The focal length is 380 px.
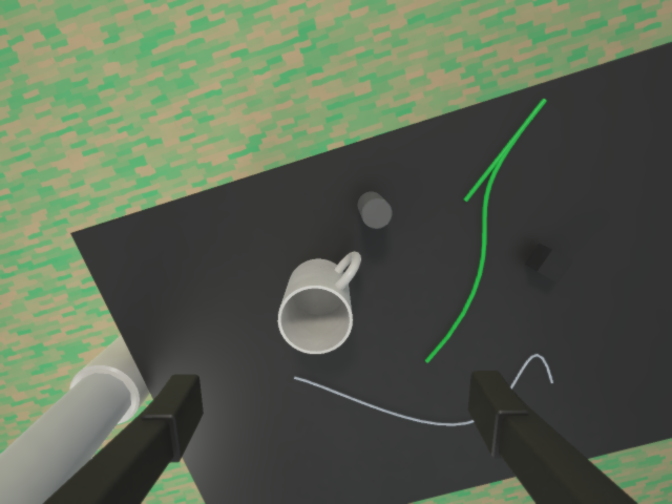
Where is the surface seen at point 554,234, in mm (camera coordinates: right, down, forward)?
(268, -21, 468)

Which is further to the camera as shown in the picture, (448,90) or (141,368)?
(448,90)

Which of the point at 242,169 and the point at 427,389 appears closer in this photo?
the point at 427,389

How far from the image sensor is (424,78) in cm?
104.7

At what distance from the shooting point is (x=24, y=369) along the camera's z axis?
1268mm

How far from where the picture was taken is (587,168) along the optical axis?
17.61 inches

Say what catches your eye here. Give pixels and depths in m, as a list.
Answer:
- cylinder [374, 210]: 0.390 m
- mug [318, 309]: 0.486 m

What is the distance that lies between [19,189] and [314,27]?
3.164 ft

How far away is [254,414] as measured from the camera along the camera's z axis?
0.53 m

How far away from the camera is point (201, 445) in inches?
21.38

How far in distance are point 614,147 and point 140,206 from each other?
1.14m

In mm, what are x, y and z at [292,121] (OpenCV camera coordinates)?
(-122, -367, 1073)

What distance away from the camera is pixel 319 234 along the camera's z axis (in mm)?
465

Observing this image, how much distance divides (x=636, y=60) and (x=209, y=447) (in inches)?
28.18

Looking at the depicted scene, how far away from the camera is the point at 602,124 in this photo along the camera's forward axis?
0.43 metres

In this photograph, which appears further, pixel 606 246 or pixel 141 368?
pixel 141 368

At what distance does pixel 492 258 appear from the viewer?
475 mm

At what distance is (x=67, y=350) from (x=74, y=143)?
26.16 inches
